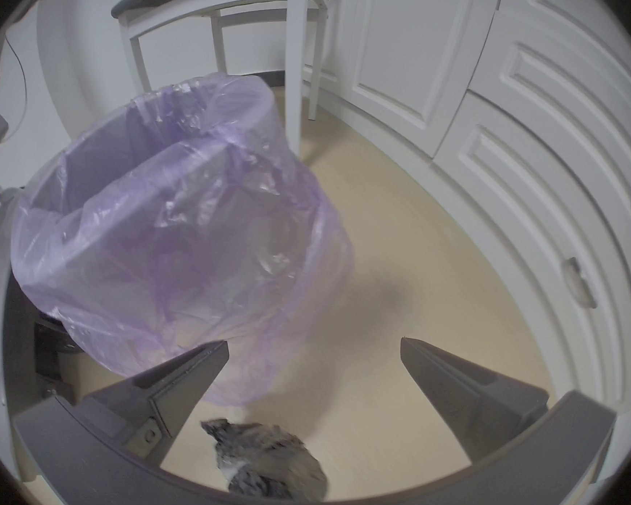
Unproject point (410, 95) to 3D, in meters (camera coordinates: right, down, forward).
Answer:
(0.232, -0.372, 0.337)

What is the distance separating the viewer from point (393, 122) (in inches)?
16.55

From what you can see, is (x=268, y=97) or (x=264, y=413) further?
(x=264, y=413)

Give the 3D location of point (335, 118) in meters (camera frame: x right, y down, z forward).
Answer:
(0.081, -0.520, 0.631)

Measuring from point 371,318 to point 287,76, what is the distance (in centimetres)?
40.3

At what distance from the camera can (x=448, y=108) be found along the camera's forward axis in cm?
27.9

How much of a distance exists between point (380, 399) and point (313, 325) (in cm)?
14.3

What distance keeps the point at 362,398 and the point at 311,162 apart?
0.502m

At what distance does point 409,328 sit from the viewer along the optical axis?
26.4 cm

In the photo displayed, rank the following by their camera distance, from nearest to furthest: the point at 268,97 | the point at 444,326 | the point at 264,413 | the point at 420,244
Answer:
1. the point at 268,97
2. the point at 264,413
3. the point at 444,326
4. the point at 420,244

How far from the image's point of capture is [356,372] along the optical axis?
22.9 centimetres

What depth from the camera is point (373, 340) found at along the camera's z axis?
0.253 metres

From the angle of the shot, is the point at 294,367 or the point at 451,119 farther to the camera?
the point at 451,119

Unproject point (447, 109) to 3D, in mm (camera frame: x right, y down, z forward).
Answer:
(279, -297, 284)

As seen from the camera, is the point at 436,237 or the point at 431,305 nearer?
the point at 431,305

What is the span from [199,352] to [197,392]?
0.018m

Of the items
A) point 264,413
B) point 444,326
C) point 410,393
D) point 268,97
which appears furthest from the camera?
point 444,326

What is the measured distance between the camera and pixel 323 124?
1.957 feet

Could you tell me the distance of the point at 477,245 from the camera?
14.02 inches

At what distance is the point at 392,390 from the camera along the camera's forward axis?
216mm

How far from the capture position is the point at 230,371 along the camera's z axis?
213mm

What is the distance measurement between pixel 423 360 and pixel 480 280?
15.31 inches

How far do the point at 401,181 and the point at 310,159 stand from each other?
247mm
